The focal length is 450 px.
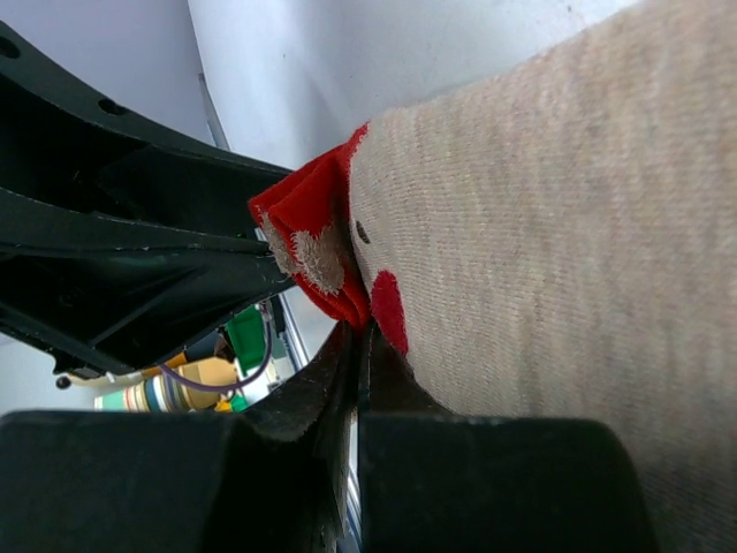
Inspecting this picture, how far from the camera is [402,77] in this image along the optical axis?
0.301 feet

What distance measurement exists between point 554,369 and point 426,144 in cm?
4.3

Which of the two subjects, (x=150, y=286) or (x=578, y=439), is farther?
(x=150, y=286)

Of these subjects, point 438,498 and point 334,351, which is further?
point 334,351

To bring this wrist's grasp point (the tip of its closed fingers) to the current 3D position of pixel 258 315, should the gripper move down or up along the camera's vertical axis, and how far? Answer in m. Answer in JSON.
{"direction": "down", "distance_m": 0.060}

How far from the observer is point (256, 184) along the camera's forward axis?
174 mm

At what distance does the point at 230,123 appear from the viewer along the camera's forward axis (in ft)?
1.457

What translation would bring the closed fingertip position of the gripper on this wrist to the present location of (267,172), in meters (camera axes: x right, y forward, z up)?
(-0.036, 0.022, 0.057)

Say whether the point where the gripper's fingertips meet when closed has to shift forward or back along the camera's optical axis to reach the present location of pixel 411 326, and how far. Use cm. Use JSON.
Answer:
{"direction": "back", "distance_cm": 4.9}

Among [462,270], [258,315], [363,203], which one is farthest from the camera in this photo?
[258,315]

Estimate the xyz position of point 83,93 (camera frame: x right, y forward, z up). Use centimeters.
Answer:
(-10.5, 15.9, 6.4)

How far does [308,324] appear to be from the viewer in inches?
13.86

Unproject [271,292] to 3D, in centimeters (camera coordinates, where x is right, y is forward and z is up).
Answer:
(-3.9, 16.6, -0.7)

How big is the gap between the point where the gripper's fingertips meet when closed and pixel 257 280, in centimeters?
4.2

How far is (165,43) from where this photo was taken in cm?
58.0

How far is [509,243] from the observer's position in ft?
0.226

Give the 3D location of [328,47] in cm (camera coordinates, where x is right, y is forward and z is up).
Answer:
(-1.4, 12.8, 6.5)

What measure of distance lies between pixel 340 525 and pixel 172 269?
10.7 cm

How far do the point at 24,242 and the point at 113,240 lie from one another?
21 millimetres

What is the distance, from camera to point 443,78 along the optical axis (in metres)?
0.078

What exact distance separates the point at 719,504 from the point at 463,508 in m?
0.039

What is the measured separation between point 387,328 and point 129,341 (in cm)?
11.0

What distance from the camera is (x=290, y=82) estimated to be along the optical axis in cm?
18.0

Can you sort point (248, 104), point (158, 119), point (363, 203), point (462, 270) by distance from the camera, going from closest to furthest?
point (462, 270) → point (363, 203) → point (248, 104) → point (158, 119)

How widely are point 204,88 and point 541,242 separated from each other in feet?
2.243

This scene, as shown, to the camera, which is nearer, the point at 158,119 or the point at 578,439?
the point at 578,439

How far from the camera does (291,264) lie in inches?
5.23
